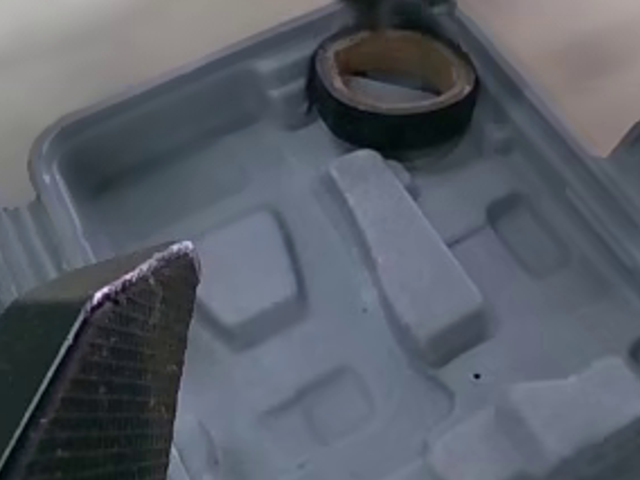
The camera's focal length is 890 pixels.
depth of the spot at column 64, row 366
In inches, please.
2.8 in
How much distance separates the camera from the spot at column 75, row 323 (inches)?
2.9 in
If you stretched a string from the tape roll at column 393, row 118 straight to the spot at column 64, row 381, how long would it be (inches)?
6.4 in
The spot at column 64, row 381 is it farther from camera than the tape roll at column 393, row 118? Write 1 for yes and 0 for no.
0
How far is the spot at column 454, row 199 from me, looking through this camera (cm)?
22.1 cm
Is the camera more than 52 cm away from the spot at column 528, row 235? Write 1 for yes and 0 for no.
0
